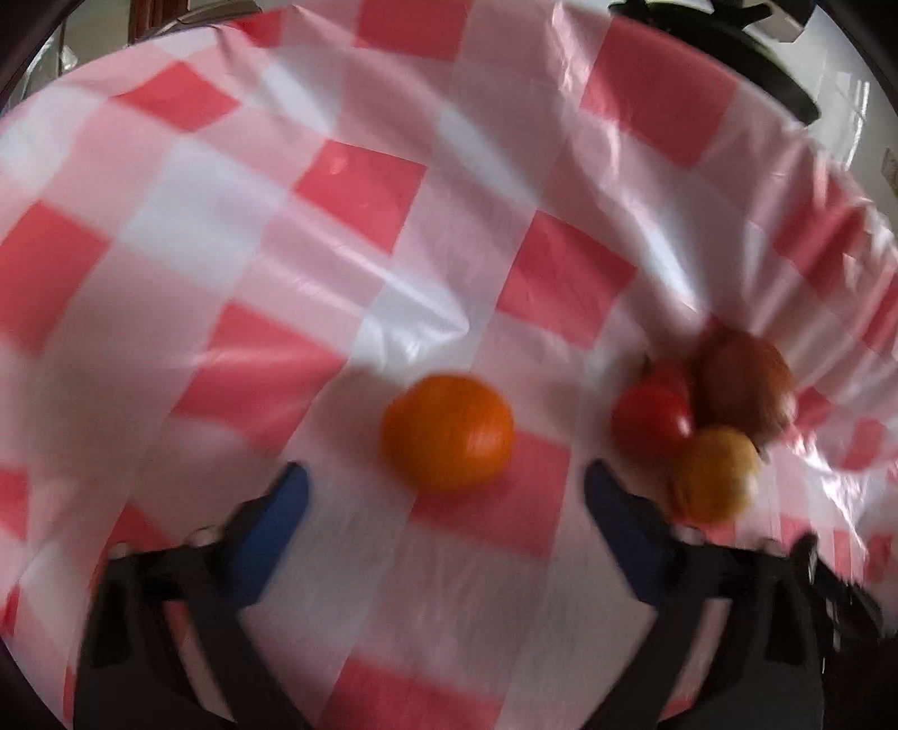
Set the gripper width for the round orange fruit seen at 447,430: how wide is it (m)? 0.046
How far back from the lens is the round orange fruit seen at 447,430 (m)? 0.105
